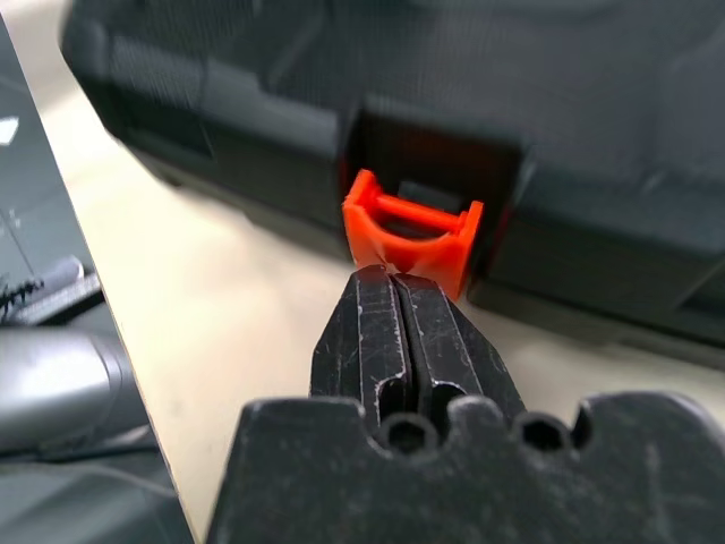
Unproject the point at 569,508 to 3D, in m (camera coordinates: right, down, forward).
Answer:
(0.021, 0.024, 0.043)

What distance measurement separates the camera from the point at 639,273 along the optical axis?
0.295ft

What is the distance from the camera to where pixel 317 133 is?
0.10m

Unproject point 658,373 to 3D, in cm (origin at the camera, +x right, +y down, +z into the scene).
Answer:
(8.2, 2.9, 12.1)

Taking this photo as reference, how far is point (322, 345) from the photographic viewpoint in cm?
7.3

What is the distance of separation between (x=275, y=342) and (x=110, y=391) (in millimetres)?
283

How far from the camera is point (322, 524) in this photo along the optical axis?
1.66 inches

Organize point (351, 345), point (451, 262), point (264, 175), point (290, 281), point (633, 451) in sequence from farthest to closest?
point (290, 281)
point (264, 175)
point (451, 262)
point (351, 345)
point (633, 451)

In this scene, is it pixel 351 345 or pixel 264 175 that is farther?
pixel 264 175

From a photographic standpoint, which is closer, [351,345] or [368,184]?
[351,345]

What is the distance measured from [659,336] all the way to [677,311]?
0.01m

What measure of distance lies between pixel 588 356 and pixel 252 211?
108 millimetres

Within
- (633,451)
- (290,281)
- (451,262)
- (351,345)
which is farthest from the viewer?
(290,281)

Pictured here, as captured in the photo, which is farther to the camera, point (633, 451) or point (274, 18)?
point (274, 18)

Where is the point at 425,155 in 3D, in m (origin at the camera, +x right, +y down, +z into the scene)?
(0.015, -0.024, 0.098)

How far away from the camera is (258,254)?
15.2 centimetres

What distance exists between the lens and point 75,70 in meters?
0.12

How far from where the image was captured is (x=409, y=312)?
8.0 cm

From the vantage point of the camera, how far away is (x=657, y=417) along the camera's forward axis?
5.2 cm

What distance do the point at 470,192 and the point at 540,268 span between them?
23mm

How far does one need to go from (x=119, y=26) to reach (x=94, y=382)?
306 millimetres

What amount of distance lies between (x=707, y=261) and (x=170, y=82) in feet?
0.40

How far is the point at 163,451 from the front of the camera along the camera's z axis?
127 millimetres
